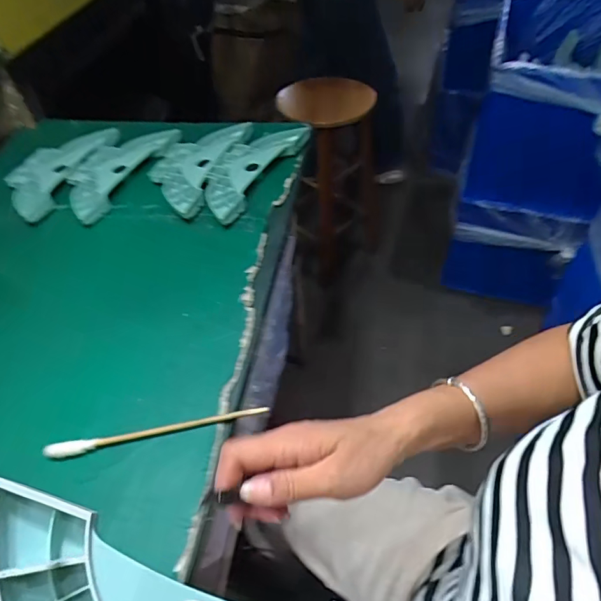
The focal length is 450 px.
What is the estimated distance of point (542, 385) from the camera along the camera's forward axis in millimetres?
372

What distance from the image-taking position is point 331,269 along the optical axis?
146.4 centimetres

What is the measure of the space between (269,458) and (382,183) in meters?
1.616

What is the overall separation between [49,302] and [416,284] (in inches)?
43.56

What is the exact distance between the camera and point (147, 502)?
41.4 cm

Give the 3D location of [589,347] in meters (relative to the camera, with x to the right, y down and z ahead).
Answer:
(0.226, 0.037, 0.355)

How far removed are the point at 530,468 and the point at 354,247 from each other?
52.73 inches

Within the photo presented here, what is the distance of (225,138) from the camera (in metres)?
0.750

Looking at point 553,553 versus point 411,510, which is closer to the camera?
point 553,553

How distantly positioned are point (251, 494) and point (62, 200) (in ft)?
1.960

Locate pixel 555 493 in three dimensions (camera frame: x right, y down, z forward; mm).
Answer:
(134, 101, 239)

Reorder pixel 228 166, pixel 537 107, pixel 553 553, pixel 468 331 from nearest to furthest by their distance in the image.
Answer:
pixel 553 553, pixel 228 166, pixel 537 107, pixel 468 331

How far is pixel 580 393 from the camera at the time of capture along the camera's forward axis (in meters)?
0.367

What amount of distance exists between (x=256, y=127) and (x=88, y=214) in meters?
0.309

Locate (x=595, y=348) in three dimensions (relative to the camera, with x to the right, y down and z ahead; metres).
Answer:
(0.224, 0.036, 0.345)

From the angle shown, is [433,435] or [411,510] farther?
[411,510]

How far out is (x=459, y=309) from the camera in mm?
1498

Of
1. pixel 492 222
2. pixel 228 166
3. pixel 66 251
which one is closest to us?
pixel 66 251

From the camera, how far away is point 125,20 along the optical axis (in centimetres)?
144.0

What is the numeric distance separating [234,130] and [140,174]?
172 mm

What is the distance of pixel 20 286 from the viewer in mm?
648

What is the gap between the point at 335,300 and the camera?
1.563m

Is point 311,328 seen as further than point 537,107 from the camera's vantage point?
Yes
